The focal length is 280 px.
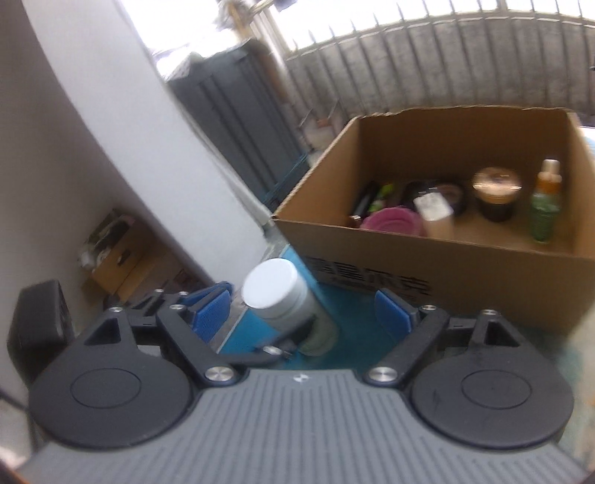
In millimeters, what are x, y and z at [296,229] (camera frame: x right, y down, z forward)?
(-8, -4, 295)

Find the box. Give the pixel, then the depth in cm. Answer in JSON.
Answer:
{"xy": [427, 260], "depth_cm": 21.7}

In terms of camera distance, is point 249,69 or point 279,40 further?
point 279,40

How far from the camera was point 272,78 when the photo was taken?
1240mm

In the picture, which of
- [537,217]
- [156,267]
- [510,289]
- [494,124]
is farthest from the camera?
[156,267]

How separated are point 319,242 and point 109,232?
110.0 cm

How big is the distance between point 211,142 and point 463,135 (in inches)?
39.75

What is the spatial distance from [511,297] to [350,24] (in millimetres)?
1647

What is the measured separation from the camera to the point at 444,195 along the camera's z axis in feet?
1.172

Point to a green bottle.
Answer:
(544, 201)

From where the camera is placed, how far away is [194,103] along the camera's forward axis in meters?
0.992

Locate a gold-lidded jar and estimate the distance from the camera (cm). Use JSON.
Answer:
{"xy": [497, 184], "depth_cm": 28.1}

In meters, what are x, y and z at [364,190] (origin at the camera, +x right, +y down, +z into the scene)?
(0.097, -0.068, 0.433)

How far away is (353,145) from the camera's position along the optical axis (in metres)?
0.405

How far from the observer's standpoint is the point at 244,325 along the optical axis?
1.269 feet

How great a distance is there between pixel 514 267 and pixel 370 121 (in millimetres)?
311

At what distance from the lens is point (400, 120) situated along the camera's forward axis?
14.47 inches

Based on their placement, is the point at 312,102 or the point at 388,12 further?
the point at 312,102

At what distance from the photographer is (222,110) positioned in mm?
1094

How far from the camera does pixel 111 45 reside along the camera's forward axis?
614 millimetres
